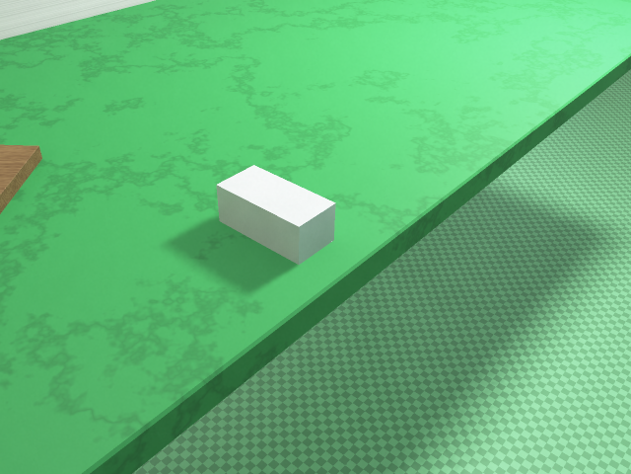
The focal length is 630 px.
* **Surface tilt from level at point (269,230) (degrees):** 90
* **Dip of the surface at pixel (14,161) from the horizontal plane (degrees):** 0
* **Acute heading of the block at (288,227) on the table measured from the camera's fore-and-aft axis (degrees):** 51
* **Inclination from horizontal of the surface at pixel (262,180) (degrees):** 0
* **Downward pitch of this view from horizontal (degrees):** 36
